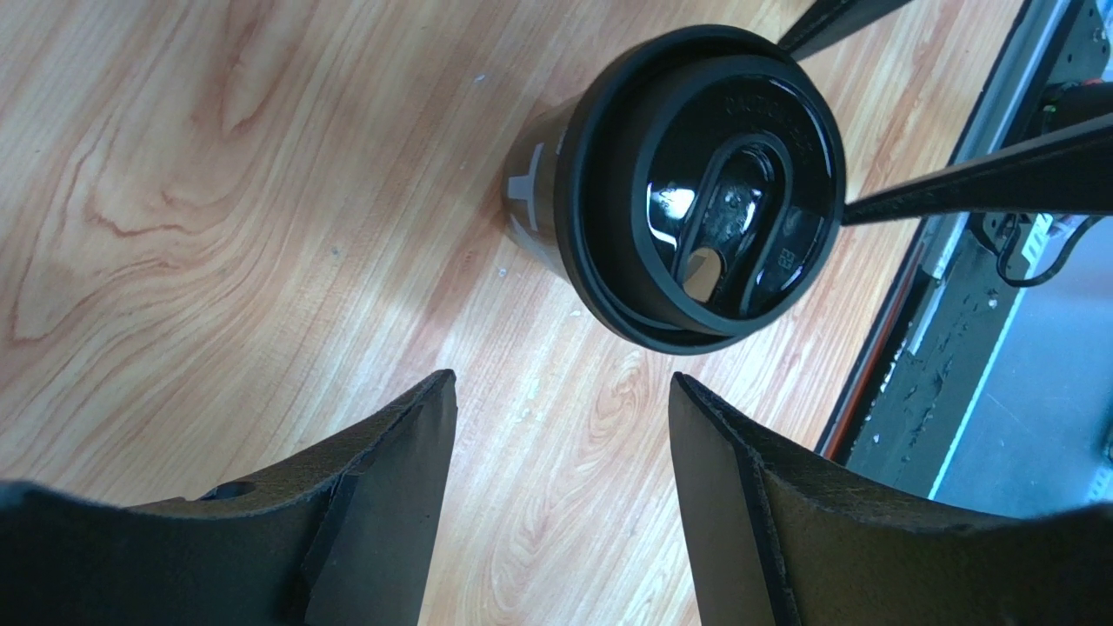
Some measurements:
Judging by eye, the black cup is 13.6 cm from the camera.
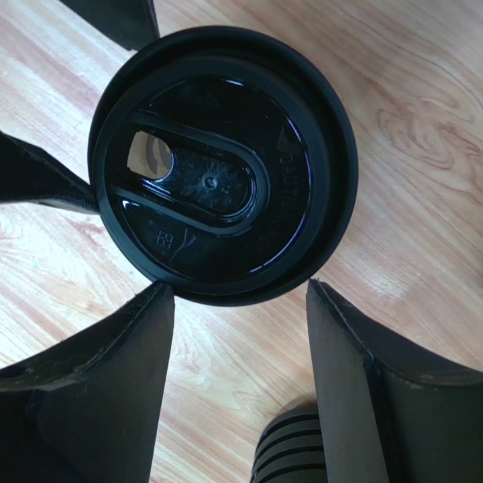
Judging by eye, the black lid is 13.2 cm from the camera.
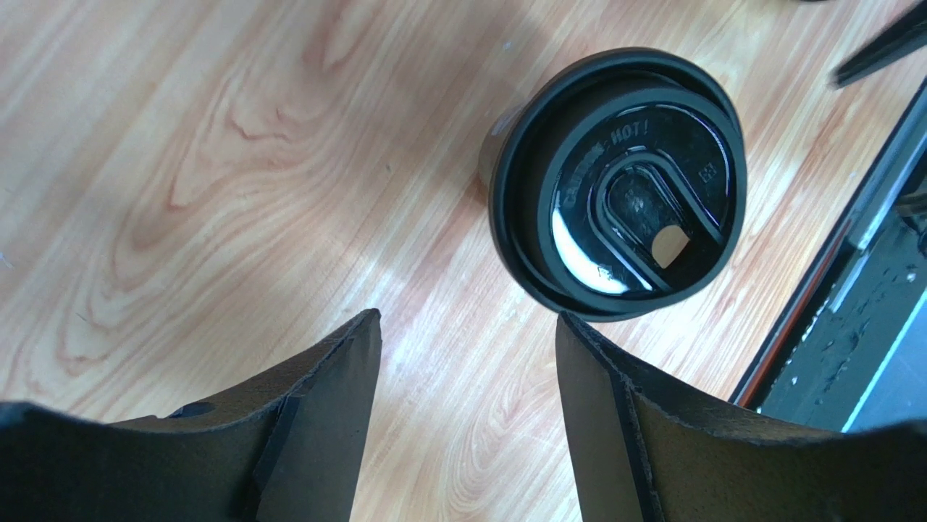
Judging by eye, the black cup is 13.8 cm from the camera.
